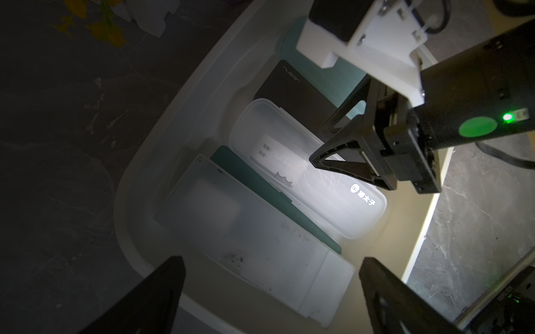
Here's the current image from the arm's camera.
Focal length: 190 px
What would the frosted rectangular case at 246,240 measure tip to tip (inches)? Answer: 8.2
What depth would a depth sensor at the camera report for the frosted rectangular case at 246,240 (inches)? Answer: 7.4
